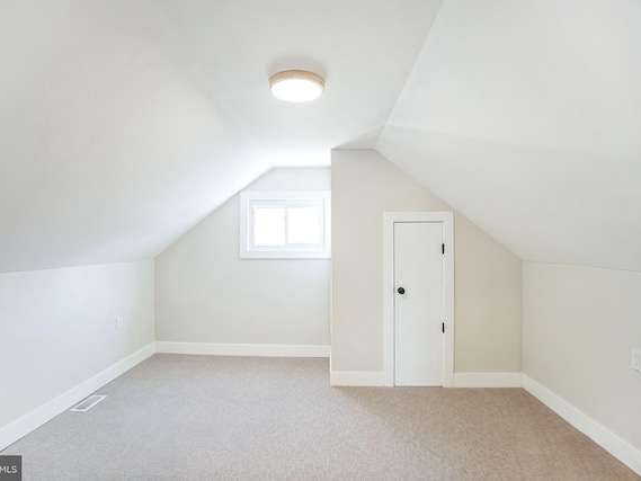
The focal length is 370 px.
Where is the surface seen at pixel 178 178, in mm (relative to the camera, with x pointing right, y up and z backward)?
(-1183, 515, -2999)

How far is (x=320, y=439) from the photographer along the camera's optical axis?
2.61 metres

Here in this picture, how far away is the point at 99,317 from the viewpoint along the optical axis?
11.6 feet

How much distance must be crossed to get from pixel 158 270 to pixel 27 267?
6.75ft

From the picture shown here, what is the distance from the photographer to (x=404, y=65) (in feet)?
6.77

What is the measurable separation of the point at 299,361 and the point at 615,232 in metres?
3.33

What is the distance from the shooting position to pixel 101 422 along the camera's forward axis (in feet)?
9.12

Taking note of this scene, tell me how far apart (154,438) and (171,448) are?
0.69ft

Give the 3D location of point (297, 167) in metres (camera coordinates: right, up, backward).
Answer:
(-0.29, 0.93, -4.66)

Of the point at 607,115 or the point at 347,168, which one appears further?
the point at 347,168

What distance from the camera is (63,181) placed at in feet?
6.52

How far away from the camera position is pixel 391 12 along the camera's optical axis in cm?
161

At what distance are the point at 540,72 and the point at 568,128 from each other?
1.00 ft

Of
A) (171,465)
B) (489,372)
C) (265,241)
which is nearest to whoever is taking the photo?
(171,465)

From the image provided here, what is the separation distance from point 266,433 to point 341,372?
114 cm

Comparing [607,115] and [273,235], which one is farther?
[273,235]

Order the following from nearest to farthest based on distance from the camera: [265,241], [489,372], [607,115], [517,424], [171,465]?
1. [607,115]
2. [171,465]
3. [517,424]
4. [489,372]
5. [265,241]

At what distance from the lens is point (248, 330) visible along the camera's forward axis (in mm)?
4619

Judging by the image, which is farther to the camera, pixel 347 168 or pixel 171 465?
pixel 347 168

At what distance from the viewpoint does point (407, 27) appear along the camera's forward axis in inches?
67.5

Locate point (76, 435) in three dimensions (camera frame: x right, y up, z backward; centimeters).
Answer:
(-178, -142, -259)

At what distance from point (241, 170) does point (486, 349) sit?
3088 mm

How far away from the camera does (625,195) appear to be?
175cm
